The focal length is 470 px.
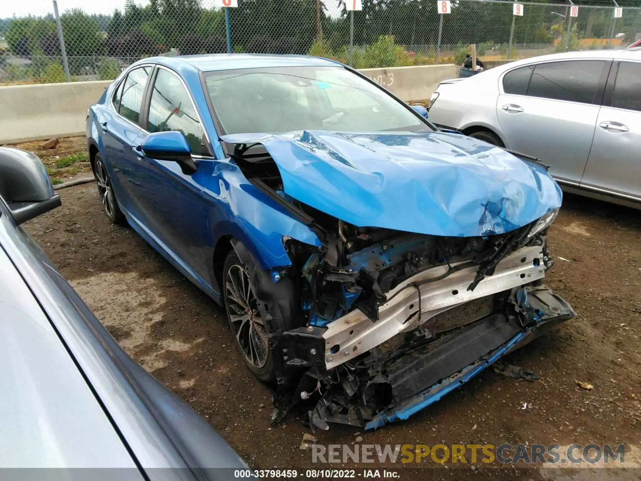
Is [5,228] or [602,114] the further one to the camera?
[602,114]

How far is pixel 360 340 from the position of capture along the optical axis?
2256 mm

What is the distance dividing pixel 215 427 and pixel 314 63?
9.39ft

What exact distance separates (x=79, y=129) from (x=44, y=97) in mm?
678

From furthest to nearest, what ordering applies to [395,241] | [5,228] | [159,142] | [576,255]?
[576,255] > [159,142] > [395,241] > [5,228]

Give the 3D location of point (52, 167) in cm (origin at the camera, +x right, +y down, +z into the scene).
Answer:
(-386, -105, 682)

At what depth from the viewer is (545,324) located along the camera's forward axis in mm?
2809

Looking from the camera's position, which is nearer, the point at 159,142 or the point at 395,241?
the point at 395,241

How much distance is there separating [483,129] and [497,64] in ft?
35.6

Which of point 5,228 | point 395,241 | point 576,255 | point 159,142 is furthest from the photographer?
point 576,255

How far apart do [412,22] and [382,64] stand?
184 cm

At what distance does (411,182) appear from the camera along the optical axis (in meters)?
2.33

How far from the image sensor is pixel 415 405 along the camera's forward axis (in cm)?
236

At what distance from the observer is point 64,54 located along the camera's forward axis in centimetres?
809

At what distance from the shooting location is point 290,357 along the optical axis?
2.24 m

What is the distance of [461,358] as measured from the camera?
8.38ft

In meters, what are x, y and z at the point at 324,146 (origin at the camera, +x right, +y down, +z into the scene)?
(0.02, -0.51, 2.58)

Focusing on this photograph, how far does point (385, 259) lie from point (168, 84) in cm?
229

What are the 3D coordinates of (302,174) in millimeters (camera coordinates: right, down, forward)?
(-89, -321, 2305)

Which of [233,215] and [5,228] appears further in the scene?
[233,215]

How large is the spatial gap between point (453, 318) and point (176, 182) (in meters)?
1.96

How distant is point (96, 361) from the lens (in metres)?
1.32

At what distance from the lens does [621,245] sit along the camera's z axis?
4523 millimetres
